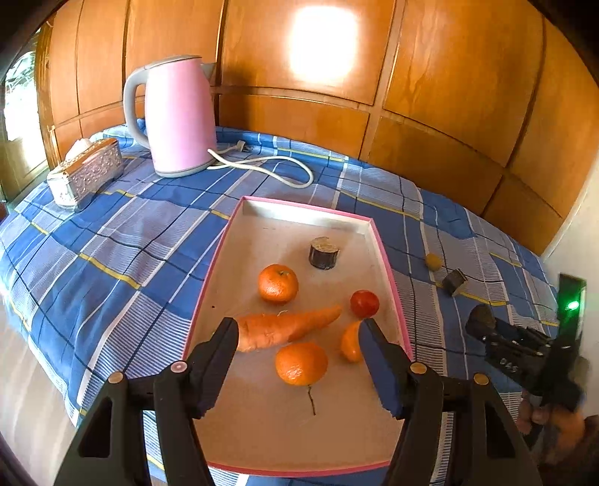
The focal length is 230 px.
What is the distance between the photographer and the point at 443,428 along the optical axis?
0.146 meters

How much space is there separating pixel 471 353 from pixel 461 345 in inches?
0.78

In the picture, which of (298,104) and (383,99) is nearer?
(383,99)

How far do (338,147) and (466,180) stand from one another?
1.118 ft

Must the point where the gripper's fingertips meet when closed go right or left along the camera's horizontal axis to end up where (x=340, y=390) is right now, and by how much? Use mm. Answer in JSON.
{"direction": "right", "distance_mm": 37}

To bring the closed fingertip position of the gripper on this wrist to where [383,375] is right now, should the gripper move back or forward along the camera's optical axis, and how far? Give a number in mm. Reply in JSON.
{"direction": "back", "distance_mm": 54}

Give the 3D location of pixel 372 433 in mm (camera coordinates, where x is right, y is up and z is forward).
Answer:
(63, -146, 147)

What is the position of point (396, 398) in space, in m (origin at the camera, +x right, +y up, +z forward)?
(0.034, -0.047, 0.063)

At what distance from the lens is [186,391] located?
0.062 m

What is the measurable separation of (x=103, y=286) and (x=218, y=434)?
210 mm

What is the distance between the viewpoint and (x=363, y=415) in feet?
0.519

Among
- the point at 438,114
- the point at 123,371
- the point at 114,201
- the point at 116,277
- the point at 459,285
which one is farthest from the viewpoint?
the point at 438,114

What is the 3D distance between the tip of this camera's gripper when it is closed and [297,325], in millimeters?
61

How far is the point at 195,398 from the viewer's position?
0.198 ft

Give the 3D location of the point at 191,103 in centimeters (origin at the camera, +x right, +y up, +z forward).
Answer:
(-18.9, 27.9, 30.6)

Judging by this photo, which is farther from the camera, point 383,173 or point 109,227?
point 383,173

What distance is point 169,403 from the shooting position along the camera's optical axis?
0.052m

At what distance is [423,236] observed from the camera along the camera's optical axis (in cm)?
36.6

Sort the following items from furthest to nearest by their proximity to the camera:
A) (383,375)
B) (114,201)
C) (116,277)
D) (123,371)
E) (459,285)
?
1. (114,201)
2. (459,285)
3. (116,277)
4. (123,371)
5. (383,375)

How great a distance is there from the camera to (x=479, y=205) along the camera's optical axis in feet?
1.544

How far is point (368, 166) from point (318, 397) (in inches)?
19.41

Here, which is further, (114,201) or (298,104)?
(298,104)

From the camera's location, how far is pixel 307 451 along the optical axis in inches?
5.23

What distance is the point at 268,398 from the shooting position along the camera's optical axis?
161 mm

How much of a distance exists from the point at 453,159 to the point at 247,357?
58.3 cm

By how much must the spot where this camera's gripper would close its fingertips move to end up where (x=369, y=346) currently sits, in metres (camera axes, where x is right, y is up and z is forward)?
(0.032, -0.004, -0.036)

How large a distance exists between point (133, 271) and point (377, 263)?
11.76 inches
